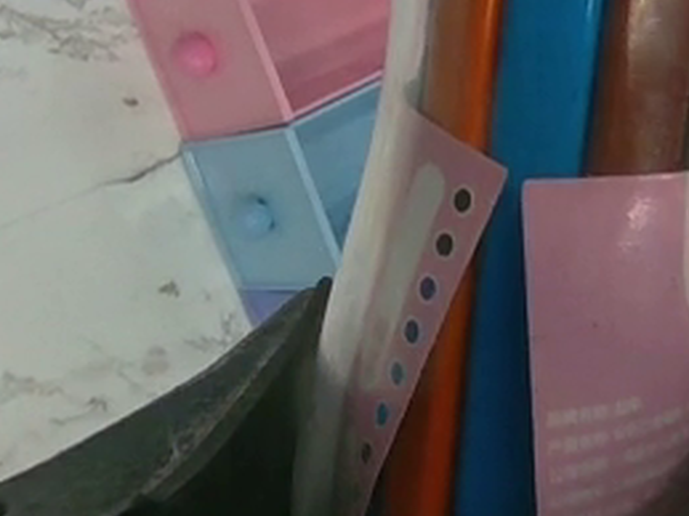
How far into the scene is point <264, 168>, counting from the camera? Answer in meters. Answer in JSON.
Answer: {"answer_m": 0.45}
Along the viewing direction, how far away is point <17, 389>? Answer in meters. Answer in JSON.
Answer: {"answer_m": 0.44}
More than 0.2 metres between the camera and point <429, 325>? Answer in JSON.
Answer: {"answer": false}
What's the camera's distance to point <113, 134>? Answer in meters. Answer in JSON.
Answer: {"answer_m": 0.47}
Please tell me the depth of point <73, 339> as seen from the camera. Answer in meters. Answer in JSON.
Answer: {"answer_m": 0.46}
